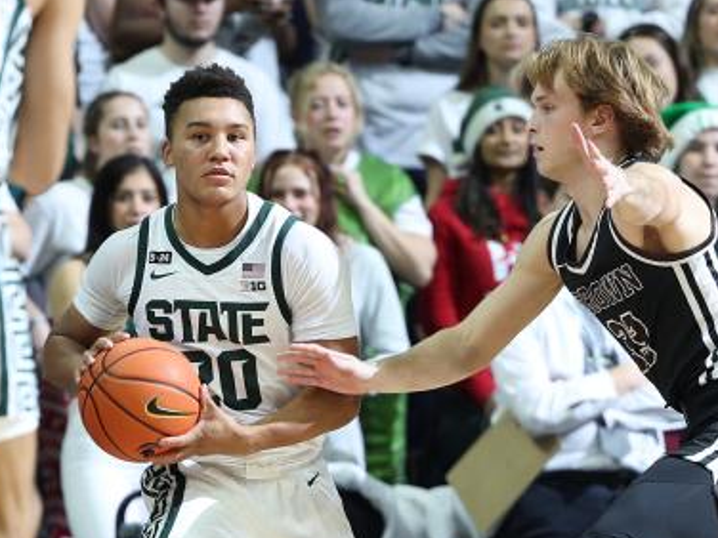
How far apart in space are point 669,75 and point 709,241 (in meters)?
7.49

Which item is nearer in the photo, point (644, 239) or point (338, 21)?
point (644, 239)

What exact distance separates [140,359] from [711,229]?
5.02ft

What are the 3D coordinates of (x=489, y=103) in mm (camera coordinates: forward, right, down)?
(21034, 507, -640)

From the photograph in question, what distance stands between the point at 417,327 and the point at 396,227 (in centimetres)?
40

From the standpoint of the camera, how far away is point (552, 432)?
755 inches

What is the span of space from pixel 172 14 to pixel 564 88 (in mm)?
8061

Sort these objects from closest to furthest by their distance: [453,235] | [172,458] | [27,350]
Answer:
[27,350] < [172,458] < [453,235]

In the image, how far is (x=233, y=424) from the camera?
14.0 metres

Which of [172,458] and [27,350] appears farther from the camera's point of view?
[172,458]

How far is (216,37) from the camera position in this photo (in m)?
22.9

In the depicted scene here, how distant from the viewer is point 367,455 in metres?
20.7

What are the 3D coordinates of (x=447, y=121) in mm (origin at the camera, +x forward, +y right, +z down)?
(22253, 364, -607)

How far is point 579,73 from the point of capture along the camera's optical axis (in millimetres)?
14211

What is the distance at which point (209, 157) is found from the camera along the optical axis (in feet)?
47.5

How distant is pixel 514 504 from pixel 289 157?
62.0 inches

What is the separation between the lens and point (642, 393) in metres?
19.6

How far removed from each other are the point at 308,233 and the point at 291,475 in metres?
0.66

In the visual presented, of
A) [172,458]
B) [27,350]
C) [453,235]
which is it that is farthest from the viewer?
[453,235]

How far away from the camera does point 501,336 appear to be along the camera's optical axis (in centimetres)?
1436

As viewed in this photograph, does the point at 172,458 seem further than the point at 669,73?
No

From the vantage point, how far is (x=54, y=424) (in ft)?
64.6

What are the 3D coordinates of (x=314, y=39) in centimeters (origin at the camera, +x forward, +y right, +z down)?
(2443, -20, -104)
